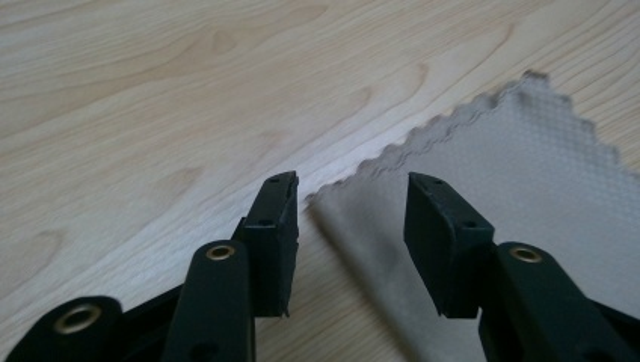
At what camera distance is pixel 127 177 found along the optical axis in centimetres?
12.5

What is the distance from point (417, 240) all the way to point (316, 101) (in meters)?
0.082

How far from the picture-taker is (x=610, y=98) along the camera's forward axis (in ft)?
0.531

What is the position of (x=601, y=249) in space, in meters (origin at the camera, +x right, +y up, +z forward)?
(0.110, -0.027, 0.127)

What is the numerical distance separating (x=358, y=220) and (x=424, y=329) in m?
0.043

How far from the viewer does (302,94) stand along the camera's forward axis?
14.8cm

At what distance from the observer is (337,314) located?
11.0cm

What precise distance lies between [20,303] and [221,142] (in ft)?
0.275

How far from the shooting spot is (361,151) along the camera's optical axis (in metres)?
0.138

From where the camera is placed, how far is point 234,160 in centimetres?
13.2

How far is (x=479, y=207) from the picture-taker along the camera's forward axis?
0.131 meters

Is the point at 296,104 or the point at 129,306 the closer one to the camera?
the point at 129,306

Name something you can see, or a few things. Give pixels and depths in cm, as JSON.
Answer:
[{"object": "cloth", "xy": [529, 151], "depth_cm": 14.5}]

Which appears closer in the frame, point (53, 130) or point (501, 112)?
point (53, 130)

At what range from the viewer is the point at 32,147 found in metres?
0.127

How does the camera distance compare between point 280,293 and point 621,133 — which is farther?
point 621,133

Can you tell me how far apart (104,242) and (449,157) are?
0.137 metres

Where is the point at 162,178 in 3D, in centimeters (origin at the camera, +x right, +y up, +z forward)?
(-6.1, 0.1, 12.6)
